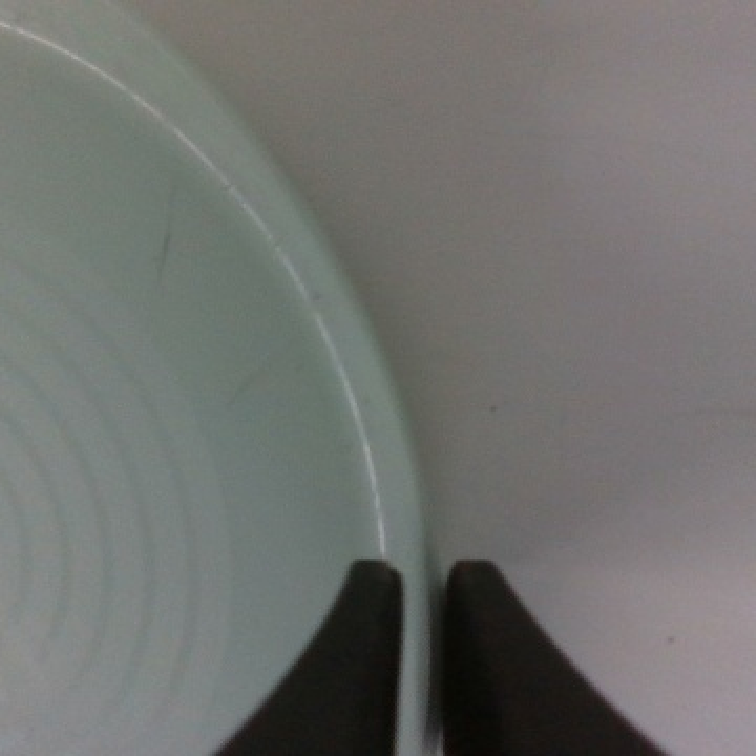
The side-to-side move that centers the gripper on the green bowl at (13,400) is 6.3 centimeters left.
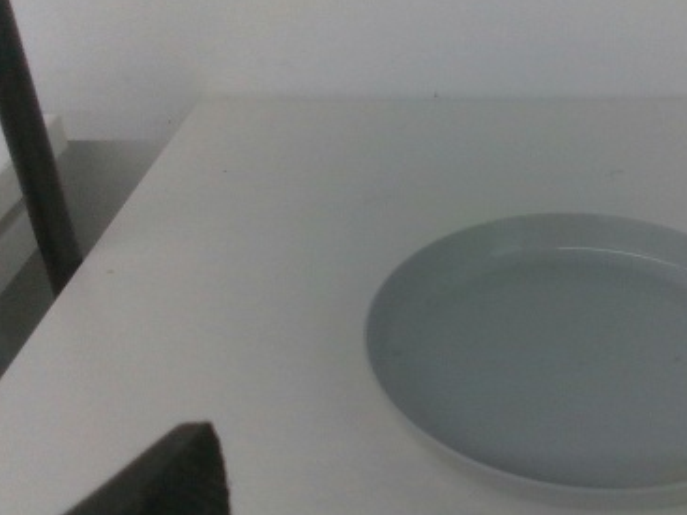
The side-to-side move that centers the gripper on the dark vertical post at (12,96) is 21.1 centimeters left.
